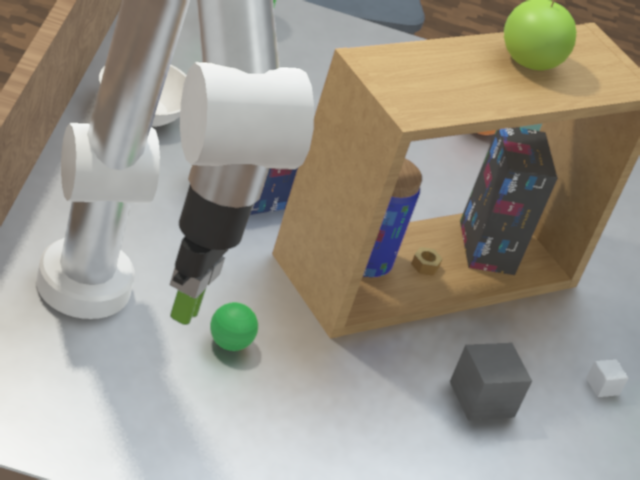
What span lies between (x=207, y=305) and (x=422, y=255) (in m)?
0.298

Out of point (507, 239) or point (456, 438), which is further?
point (507, 239)

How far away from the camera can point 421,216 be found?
211.3 centimetres

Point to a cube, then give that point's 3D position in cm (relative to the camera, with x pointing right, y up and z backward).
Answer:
[607,378], at (34.3, -16.5, -191.0)

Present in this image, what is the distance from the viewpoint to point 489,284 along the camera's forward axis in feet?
6.612

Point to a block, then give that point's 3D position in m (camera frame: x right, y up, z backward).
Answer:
(490, 381), at (0.193, -0.160, -1.808)

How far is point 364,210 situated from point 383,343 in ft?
0.658

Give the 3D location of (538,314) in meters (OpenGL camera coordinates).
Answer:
(0.276, -0.094, -2.019)

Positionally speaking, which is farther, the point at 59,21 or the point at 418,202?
the point at 418,202

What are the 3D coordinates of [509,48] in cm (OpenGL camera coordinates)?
(21.8, 22.0, -183.6)

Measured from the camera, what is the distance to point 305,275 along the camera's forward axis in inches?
75.40

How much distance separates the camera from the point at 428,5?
3.991 metres

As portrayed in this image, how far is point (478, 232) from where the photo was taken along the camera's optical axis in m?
2.009

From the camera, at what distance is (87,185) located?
5.547ft

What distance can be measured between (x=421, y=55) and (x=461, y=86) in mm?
64

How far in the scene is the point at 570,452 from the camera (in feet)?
6.049

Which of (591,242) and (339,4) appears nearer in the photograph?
(591,242)

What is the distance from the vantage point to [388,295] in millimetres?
1950

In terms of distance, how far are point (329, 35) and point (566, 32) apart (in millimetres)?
643
